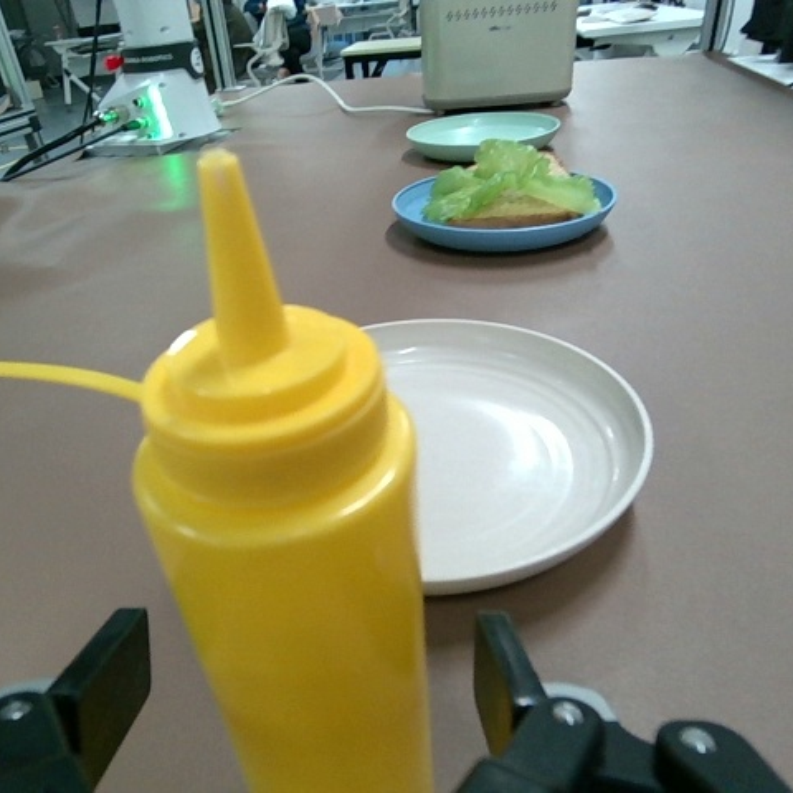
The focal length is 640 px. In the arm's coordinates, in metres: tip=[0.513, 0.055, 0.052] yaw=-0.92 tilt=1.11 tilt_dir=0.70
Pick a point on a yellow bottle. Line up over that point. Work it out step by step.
Yellow bottle: at (276, 455)
Spot straight below the gripper: (345, 754)
Error right in the picture ≈ 0.009 m, ignoring height (the point only appears left of the landing spot because of the viewpoint)
Error up in the picture ≈ -0.038 m, ignoring height (the point only appears above the landing spot because of the viewpoint)
Picture right, in the arm's axes = (cos(yaw), sin(yaw)) = (cos(-0.92), sin(-0.92)) = (0.606, -0.796)
Picture up, in the arm's axes = (-sin(yaw), cos(yaw)) = (0.796, 0.606)
Move = error right × picture right + error up × picture up = 0.009 × (0.606, -0.796) + (-0.038) × (0.796, 0.606) = (-0.025, -0.030) m
Target = tip + move = (0.513, 0.055) + (-0.025, -0.030) = (0.488, 0.025) m
Distance to move = √((-0.025)² + (-0.030)²) = 0.039 m
Lined up before moving (within 0.02 m)? 0.039 ≥ 0.02, so no
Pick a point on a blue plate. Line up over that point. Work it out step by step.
Blue plate: at (484, 240)
Spot straight below the gripper: (345, 754)
Error right in the picture ≈ 0.114 m
Error up in the picture ≈ 0.391 m
Picture right, in the arm's axes = (cos(yaw), sin(yaw)) = (cos(-0.92), sin(-0.92)) = (0.606, -0.796)
Picture up, in the arm's axes = (-sin(yaw), cos(yaw)) = (0.796, 0.606)
Move = error right × picture right + error up × picture up = 0.114 × (0.606, -0.796) + 0.391 × (0.796, 0.606) = (0.380, 0.146) m
Target = tip + move = (0.513, 0.055) + (0.380, 0.146) = (0.893, 0.201) m
Distance to move = √(0.380² + 0.146²) = 0.407 m
Lined up before moving (within 0.02 m)? 0.407 ≥ 0.02, so no
